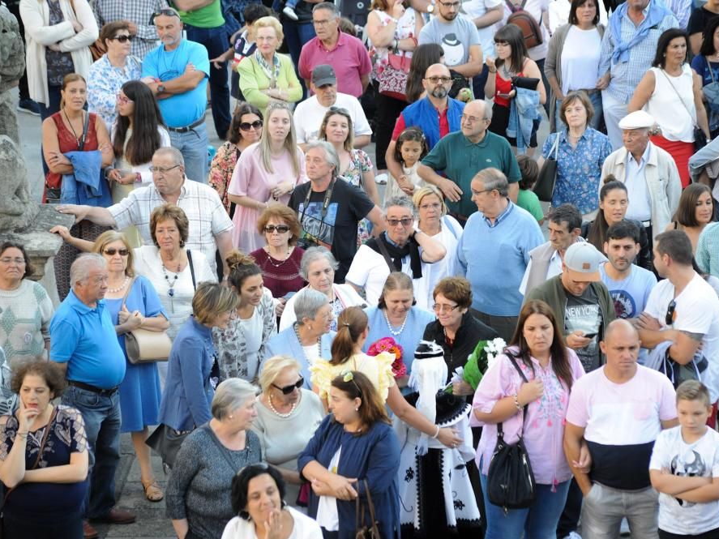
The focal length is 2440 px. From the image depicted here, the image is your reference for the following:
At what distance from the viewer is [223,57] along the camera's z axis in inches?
1070

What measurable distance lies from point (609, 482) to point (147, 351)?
3630 millimetres

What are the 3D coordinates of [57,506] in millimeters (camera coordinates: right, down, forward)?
(-1628, 1282, 13161)

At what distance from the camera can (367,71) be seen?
79.8 ft

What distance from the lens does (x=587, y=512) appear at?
13.3 m

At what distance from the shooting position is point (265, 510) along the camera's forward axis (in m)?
11.0

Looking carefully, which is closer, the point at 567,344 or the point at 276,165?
the point at 567,344

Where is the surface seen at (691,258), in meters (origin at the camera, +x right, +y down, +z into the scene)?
(1.96, -0.07, 14.41)

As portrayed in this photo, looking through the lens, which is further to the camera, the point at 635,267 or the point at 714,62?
the point at 714,62

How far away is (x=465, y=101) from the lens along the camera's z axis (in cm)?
2301

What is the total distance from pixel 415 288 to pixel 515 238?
77 centimetres

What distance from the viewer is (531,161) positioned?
19.4 metres

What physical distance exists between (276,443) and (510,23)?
38.1 ft

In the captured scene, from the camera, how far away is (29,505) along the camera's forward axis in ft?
42.8

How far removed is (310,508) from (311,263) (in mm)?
2844

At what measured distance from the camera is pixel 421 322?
14.7 metres

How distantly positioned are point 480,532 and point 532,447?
1313mm

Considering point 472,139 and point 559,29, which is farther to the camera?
point 559,29

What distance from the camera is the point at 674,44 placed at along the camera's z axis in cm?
2103

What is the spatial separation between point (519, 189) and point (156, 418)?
4.79m

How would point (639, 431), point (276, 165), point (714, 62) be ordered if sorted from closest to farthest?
point (639, 431) → point (276, 165) → point (714, 62)

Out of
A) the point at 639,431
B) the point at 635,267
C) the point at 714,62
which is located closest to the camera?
the point at 639,431

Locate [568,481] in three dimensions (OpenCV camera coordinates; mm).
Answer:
(1154, 1172, 13437)
